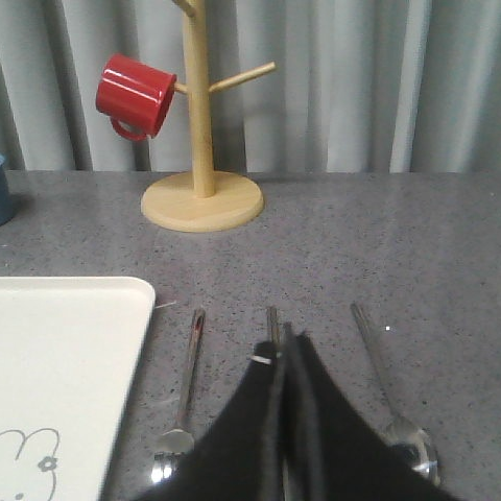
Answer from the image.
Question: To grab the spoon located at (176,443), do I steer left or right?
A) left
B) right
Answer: A

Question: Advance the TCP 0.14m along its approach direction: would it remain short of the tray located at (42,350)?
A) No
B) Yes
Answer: B

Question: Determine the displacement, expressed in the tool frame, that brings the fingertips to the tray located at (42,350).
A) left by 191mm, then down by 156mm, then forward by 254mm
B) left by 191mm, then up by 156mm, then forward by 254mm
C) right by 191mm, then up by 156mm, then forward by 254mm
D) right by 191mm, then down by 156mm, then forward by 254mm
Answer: A

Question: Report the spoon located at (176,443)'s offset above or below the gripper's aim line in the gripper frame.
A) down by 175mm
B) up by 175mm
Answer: A

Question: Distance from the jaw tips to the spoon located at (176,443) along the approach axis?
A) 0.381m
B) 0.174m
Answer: B

